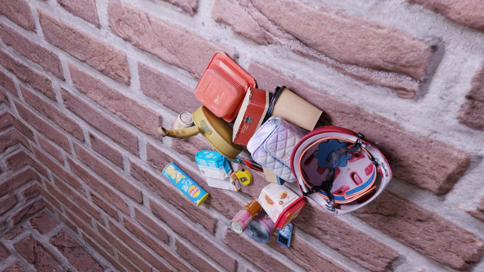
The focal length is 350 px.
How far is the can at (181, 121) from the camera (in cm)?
128.2
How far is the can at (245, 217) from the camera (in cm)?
123.4
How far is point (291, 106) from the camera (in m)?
0.883
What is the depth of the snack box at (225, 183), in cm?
133.1
